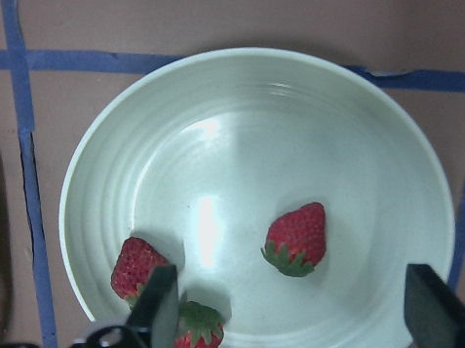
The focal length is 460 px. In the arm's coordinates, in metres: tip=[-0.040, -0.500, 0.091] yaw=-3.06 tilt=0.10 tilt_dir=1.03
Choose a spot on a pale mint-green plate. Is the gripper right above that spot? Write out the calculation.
Pale mint-green plate: at (227, 139)
Where the gripper would land: (292, 218)
Error right in the picture ≈ -0.032 m
Error up in the picture ≈ 0.037 m
Picture right, in the arm's axes = (cos(yaw), sin(yaw)) = (cos(-3.06), sin(-3.06)) = (-0.997, -0.082)
Picture up, in the arm's axes = (-sin(yaw), cos(yaw)) = (0.082, -0.997)
Move = error right × picture right + error up × picture up = -0.032 × (-0.997, -0.082) + 0.037 × (0.082, -0.997) = (0.035, -0.034) m
Goal = tip + move = (-0.040, -0.500) + (0.035, -0.034) = (-0.005, -0.534) m
Length of the move = √(0.035² + (-0.034)²) = 0.049 m
Lined up (within 0.02 m)? 0.049 ≥ 0.02, so no
